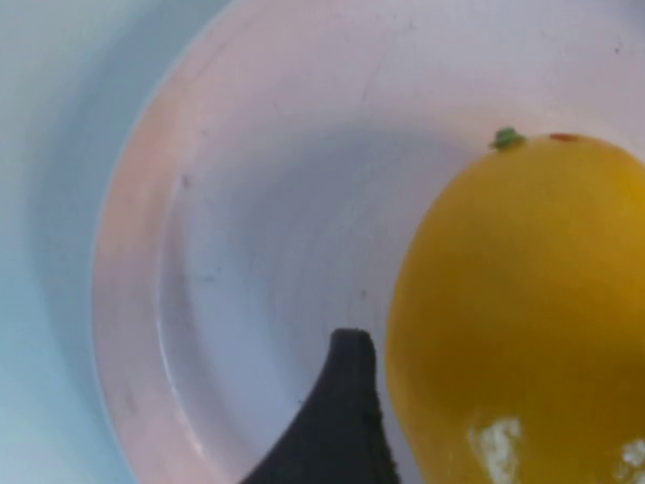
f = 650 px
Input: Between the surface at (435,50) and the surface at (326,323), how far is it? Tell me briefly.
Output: Straight-line distance, the surface at (326,323) to the surface at (435,50): 7.5cm.
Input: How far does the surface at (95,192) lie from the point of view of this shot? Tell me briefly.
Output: Measured from the camera, the surface at (95,192) is 17.5cm away.
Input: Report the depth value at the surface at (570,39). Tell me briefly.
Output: Relative to the camera, the surface at (570,39) sits at a depth of 15.9cm.
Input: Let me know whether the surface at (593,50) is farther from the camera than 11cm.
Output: yes
